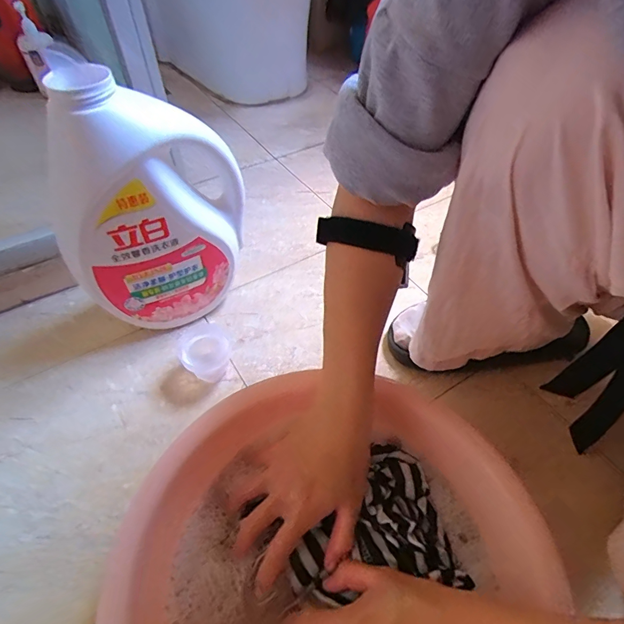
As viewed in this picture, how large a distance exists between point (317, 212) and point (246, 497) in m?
0.508

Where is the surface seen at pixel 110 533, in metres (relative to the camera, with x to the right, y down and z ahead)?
(-0.202, 0.222, 0.400)

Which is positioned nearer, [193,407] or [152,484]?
[152,484]

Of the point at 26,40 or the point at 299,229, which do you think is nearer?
the point at 299,229

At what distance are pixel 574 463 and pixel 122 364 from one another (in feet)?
1.816

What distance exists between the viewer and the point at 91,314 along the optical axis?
22.69 inches

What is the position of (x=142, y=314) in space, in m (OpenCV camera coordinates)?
(-0.218, 0.003, 0.512)

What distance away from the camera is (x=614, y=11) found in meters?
0.154

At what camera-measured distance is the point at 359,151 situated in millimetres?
269

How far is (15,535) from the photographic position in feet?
1.304

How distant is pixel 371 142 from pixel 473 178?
6.9 centimetres

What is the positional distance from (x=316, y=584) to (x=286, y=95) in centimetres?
105.9

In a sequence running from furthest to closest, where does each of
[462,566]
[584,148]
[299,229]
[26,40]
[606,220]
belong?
1. [26,40]
2. [299,229]
3. [462,566]
4. [606,220]
5. [584,148]

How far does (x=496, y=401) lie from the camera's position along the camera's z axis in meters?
0.495

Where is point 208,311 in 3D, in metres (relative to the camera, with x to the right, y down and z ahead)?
(-0.148, -0.001, 0.573)

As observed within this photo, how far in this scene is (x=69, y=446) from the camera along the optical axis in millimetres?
455

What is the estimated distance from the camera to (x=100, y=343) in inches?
21.48

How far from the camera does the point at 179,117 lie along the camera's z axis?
0.443m

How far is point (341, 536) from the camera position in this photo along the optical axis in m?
0.325

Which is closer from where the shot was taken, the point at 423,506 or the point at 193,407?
the point at 423,506

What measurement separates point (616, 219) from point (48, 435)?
56.7 centimetres

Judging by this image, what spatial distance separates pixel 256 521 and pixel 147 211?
1.043 ft

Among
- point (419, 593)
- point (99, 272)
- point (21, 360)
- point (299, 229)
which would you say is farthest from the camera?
point (299, 229)
